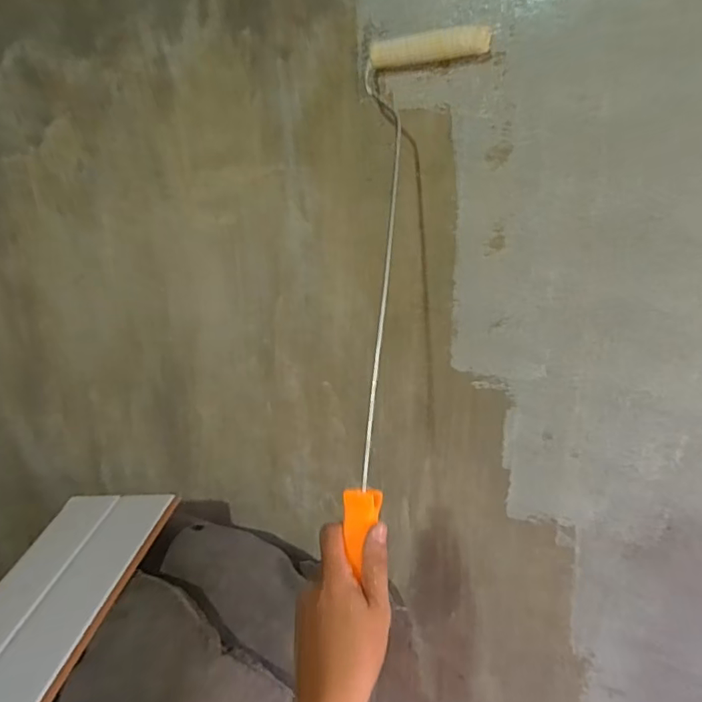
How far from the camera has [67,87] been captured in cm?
71.6

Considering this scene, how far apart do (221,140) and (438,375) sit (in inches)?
15.96

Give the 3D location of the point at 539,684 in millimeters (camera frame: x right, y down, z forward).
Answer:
(255, 451, 685)

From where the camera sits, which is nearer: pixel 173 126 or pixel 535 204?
pixel 535 204

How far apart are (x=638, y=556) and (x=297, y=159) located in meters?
0.61

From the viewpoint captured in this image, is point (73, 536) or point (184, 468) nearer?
point (73, 536)

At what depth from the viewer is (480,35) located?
0.48 meters

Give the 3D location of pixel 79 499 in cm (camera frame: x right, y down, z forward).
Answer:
(-42.6, 23.3, 79.3)

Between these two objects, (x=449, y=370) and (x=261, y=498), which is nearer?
(x=449, y=370)

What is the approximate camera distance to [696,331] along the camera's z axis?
0.49 m

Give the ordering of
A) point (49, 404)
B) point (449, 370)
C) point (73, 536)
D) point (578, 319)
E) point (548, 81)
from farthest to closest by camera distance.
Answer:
point (49, 404)
point (73, 536)
point (449, 370)
point (578, 319)
point (548, 81)

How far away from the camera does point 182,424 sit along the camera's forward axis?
0.82 m

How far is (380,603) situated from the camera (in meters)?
0.40

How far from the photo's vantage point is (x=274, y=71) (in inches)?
23.25

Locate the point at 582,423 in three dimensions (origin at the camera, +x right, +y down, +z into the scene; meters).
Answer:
(0.256, 0.080, 0.559)

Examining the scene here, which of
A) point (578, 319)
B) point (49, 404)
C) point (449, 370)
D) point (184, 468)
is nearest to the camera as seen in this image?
point (578, 319)

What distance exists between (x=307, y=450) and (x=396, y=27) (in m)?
0.53

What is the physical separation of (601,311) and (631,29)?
25.4cm

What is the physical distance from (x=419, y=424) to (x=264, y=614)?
0.30m

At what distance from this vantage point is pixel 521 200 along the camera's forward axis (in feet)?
1.72

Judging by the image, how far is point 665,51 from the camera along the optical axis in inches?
17.20

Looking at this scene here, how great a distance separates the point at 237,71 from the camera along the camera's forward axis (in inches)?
23.97

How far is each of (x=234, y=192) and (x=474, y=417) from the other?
1.377ft
